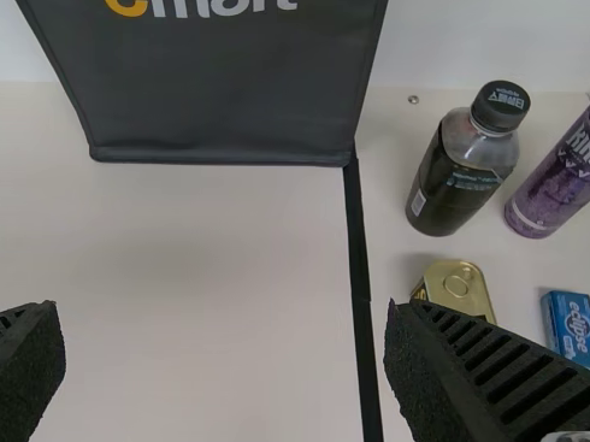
Looking at this picture, how long is the dark bottle at pixel [464, 159], in millimetres? around 162 mm
I'm about to grab the dark bottle at pixel [464, 159]. How wide is it, in millimetres? roughly 71 mm
Please tell me the depth of the small blue box at pixel [572, 329] as seen from the camera. Use millimetres. Estimated at 442 mm.
How far apart are the dark bottle at pixel [464, 159] and the SPAM tin at pixel [456, 288] in real space, point to point, in millimetres? Just about 114 mm.
